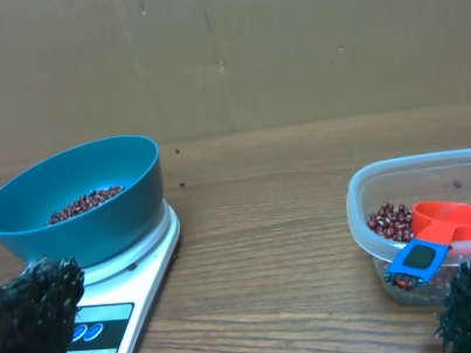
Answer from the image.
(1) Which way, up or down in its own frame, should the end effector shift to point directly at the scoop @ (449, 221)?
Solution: Down
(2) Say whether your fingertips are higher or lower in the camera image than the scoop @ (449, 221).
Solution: Lower
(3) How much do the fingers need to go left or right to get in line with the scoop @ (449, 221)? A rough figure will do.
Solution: Right 13 centimeters
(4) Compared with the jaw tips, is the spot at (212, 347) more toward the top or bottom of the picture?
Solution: Bottom
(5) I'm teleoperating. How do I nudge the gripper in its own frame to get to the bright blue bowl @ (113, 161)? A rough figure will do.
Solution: Left 18 centimeters, then down 14 centimeters, then forward 32 centimeters
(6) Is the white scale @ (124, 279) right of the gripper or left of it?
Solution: Left
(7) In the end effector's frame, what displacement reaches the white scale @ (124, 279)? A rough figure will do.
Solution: Left 13 centimeters, then down 18 centimeters, then forward 19 centimeters
